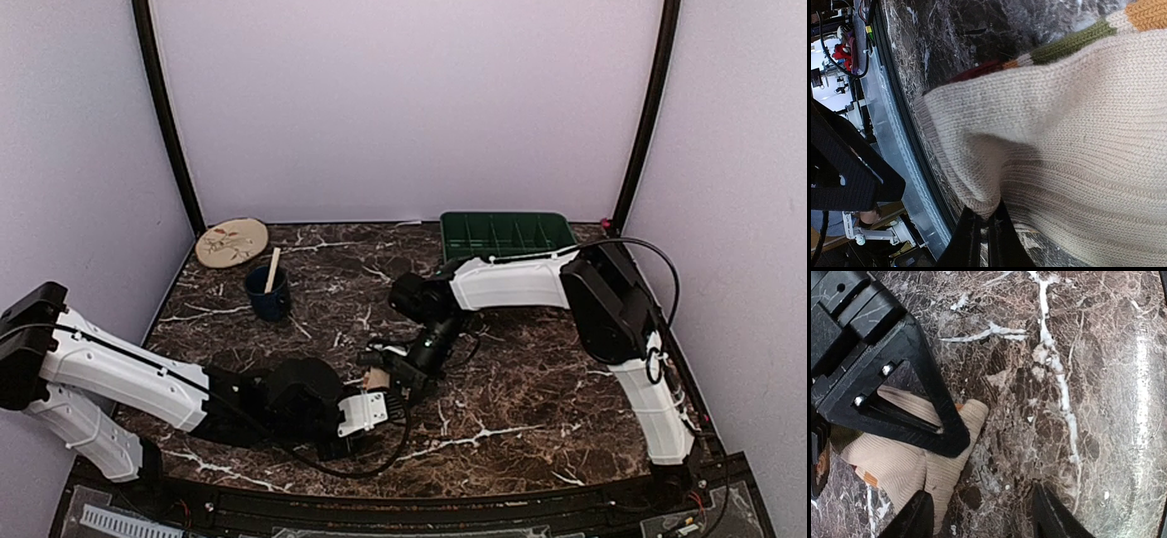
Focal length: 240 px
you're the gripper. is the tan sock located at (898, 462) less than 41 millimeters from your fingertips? no
